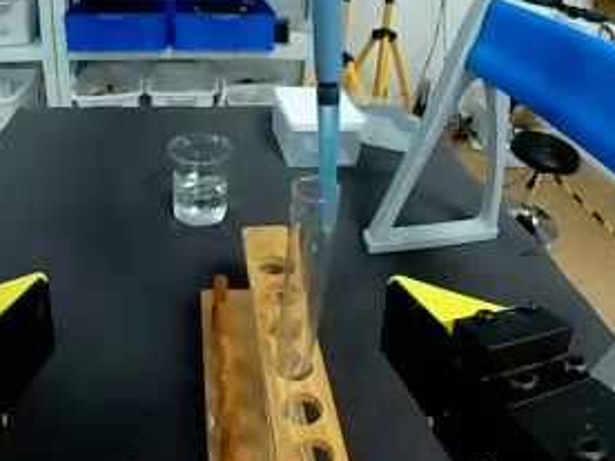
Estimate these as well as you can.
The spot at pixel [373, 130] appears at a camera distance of 65.6 centimeters.
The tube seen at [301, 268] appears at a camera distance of 21.7 centimeters.
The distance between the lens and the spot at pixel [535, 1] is 201.0 centimeters.
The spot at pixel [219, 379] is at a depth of 33.1 centimeters.
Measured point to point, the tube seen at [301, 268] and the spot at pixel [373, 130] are 47.7 centimeters apart.
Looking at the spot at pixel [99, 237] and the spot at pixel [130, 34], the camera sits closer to the spot at pixel [99, 237].
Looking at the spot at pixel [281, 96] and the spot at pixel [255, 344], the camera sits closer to the spot at pixel [255, 344].
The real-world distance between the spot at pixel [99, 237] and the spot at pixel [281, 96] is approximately 32.6 centimeters.
